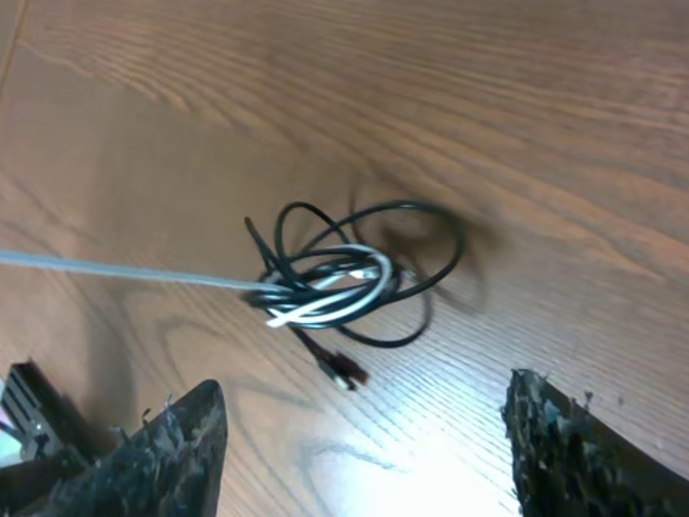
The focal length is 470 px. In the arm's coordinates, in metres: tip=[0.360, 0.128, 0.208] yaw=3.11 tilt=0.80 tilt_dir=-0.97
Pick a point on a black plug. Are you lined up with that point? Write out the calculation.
Black plug: at (346, 369)
Where the gripper would land if it went straight down: (545, 373)
Offset right in the image ≈ -0.143 m
Offset up in the image ≈ -0.003 m
Image right, in the arm's axes = (cos(yaw), sin(yaw)) = (cos(3.11), sin(3.11)) = (-1.000, 0.032)
Image up, in the arm's axes = (-sin(yaw), cos(yaw)) = (-0.032, -1.000)
Move = offset right · image right + offset up · image up = -0.143 · (-1.000, 0.032) + (-0.003) · (-0.032, -1.000) = (0.143, -0.002) m
New position = tip + move = (0.360, 0.128) + (0.143, -0.002) = (0.503, 0.126) m
Length of the move = √(0.143² + (-0.002)²) = 0.143 m
Lined up (within 0.02 m)? 0.143 ≥ 0.02, so no
